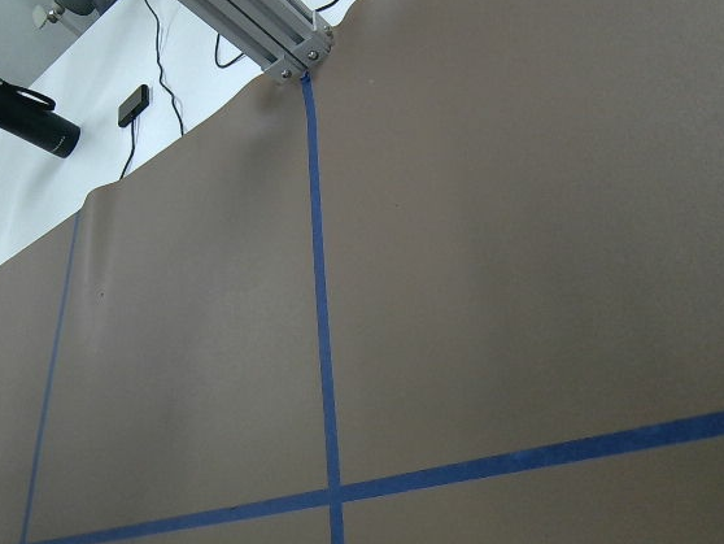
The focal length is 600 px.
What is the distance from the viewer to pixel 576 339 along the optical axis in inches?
12.58

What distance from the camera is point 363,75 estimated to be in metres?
0.497

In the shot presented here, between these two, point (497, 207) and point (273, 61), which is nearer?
point (497, 207)

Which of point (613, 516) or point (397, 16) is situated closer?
point (613, 516)

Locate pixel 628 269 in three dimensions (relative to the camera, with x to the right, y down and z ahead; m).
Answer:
(0.138, -0.001, 0.315)

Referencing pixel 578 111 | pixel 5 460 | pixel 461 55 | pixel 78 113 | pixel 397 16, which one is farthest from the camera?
pixel 78 113

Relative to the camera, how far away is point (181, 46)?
3.234ft

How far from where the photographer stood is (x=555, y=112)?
14.68 inches

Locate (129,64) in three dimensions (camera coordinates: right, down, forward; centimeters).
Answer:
(-43.6, -38.9, 110.1)

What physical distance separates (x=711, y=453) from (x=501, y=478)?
0.100 metres

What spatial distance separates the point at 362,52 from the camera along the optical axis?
509mm

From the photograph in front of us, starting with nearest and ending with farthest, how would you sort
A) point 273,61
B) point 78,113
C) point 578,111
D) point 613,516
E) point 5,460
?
point 613,516 < point 578,111 < point 273,61 < point 5,460 < point 78,113

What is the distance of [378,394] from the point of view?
1.263 ft

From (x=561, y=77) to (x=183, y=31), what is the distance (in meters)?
0.808

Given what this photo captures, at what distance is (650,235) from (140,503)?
1.417 feet

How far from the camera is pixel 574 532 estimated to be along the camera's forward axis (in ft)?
0.953

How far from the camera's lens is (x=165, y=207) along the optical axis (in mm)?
629

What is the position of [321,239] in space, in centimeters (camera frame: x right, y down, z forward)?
(-3.2, -2.5, 46.5)

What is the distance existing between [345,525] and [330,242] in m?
0.199

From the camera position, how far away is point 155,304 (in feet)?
1.902

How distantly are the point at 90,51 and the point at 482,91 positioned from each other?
1.142m

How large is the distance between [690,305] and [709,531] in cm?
10.0
